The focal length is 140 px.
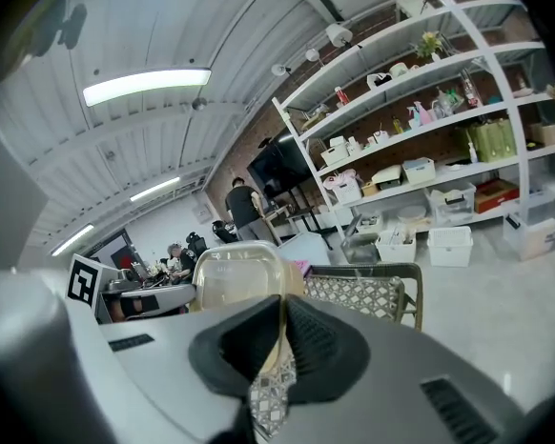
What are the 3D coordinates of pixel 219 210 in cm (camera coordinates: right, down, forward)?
(-201.2, -42.0, 484.5)

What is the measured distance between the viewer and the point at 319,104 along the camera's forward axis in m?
1.521

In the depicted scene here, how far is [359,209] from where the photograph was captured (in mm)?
1889

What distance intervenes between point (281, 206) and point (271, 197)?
0.505 meters

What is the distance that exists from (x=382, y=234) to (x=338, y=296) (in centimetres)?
116.5

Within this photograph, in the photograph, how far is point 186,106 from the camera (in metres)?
1.551

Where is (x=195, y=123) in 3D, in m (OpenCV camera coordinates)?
(-1.467, -1.747, 2.086)

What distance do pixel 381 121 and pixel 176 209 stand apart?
5.560 m

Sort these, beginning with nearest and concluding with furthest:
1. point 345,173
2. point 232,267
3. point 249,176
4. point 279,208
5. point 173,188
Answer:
point 232,267 < point 345,173 < point 279,208 < point 249,176 < point 173,188

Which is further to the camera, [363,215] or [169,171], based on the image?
[169,171]

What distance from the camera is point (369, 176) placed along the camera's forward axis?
63.72 inches

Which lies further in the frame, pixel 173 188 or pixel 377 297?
pixel 173 188

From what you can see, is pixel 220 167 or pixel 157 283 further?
pixel 220 167

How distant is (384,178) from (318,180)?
654 millimetres

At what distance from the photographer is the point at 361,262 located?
130.2 cm

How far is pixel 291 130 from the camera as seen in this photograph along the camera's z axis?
1.390 metres

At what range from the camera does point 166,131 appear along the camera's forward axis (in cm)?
180.7

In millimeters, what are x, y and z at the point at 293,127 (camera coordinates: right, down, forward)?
(159, -1007, 1366)

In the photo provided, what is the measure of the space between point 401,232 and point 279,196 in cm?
213.0

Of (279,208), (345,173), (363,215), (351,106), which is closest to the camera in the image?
(351,106)

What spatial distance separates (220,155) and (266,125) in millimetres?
1507

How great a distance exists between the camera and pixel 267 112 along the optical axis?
6.847 feet

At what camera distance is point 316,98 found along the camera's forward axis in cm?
137.1
